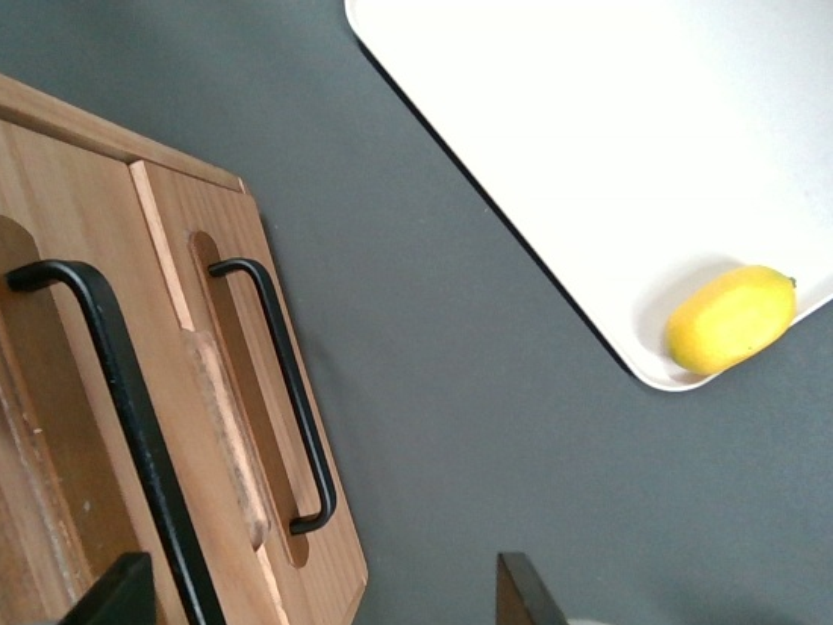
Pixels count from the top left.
The lemon located at column 744, row 309 — depth?
(A) 18.7 centimetres
(B) 35.6 centimetres
(C) 67.8 centimetres
(D) 9.9 centimetres

B

width of the lemon located at column 744, row 309?
(A) 1.8 centimetres
(B) 3.0 centimetres
(C) 5.2 centimetres
(D) 1.1 centimetres

C

